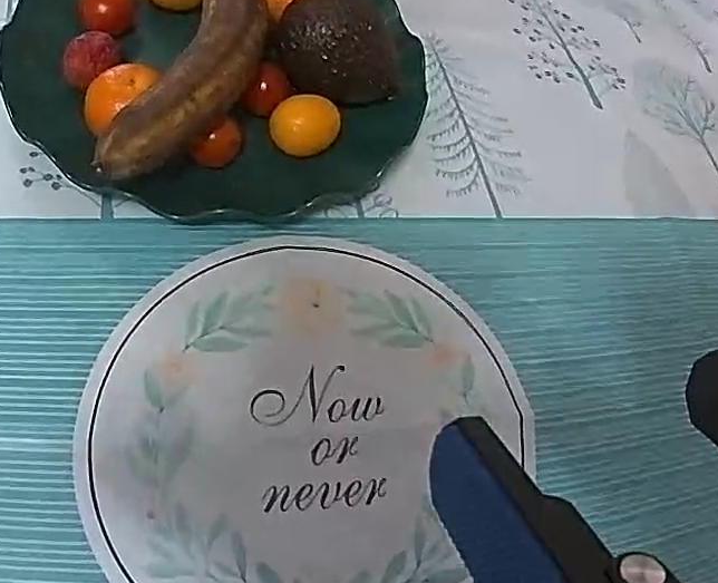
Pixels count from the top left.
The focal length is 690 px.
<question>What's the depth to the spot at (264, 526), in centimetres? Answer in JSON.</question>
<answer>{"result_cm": 26.5}</answer>
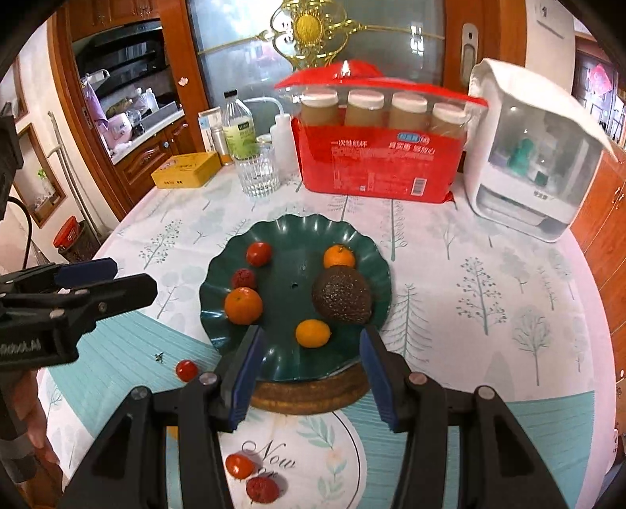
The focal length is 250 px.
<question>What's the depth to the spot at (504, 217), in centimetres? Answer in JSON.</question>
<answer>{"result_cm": 35.9}</answer>
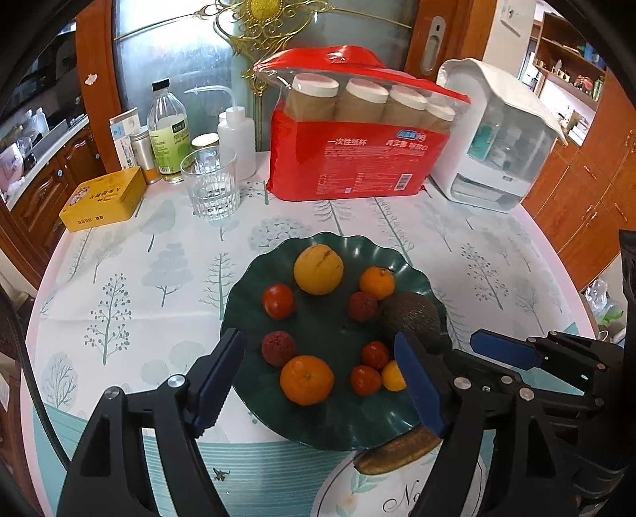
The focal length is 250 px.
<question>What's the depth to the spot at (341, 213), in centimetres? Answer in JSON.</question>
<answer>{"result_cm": 36.9}</answer>
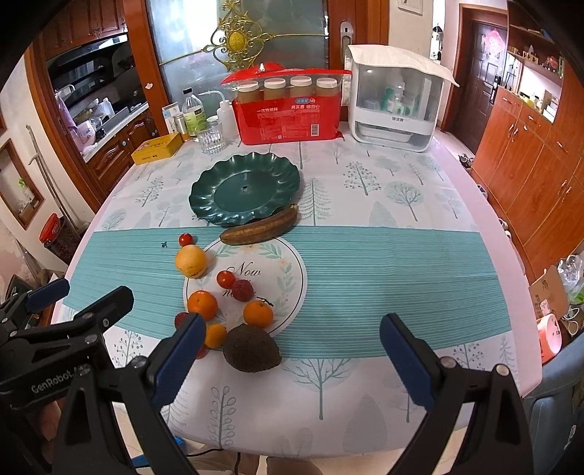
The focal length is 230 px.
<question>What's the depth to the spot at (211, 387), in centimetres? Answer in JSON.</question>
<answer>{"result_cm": 24.9}</answer>
